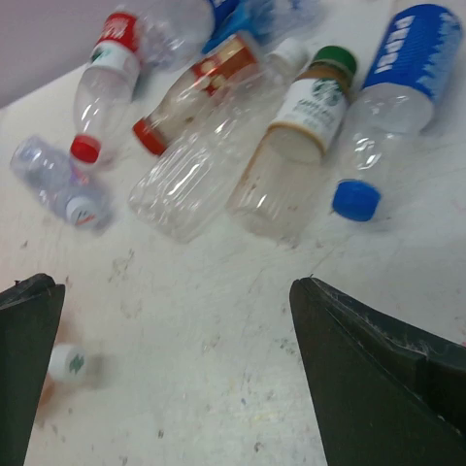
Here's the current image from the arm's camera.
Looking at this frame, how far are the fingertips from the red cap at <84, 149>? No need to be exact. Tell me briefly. 349 mm, roughly.
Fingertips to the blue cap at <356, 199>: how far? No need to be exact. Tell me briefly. The gap is 190 mm.
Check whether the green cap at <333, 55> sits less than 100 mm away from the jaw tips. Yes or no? No
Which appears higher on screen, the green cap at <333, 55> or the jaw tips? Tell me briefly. The green cap at <333, 55> is higher in the photo.
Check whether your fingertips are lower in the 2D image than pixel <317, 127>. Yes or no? Yes.
